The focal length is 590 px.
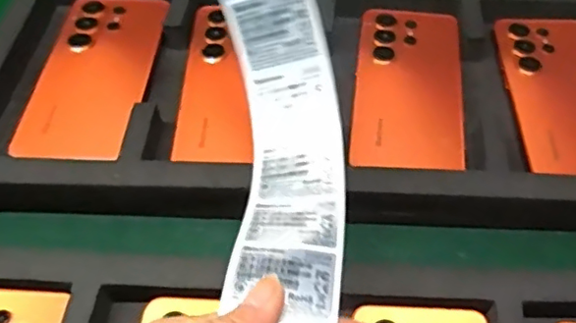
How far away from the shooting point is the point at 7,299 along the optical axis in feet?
1.13

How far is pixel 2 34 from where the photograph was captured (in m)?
0.46

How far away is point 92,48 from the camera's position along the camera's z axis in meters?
0.47

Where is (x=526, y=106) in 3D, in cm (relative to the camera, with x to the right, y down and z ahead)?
(17.2, -4.0, 41.2)

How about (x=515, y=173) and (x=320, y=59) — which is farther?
(x=515, y=173)

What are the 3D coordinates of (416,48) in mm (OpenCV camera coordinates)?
(100, -88, 455)

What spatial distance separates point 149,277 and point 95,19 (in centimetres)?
24.1

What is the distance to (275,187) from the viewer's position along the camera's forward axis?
286 millimetres

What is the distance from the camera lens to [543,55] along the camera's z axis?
44.3 cm

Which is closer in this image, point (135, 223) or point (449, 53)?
point (135, 223)

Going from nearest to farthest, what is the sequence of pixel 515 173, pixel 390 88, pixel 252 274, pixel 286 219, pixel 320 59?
1. pixel 252 274
2. pixel 286 219
3. pixel 320 59
4. pixel 515 173
5. pixel 390 88

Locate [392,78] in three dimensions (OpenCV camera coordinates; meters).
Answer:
(0.078, -0.062, 0.434)

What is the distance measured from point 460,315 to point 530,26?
0.866 feet

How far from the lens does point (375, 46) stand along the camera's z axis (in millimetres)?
459

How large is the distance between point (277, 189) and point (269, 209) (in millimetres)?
15

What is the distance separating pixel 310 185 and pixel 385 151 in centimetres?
12.4

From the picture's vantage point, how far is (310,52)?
11.69 inches

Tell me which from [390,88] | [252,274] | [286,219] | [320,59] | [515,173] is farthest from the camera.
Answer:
[390,88]

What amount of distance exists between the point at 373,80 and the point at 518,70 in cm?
11.2

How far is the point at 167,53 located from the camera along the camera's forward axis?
0.47m

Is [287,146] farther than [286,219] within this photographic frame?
Yes

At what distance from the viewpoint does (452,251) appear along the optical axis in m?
0.37

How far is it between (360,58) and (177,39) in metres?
0.14
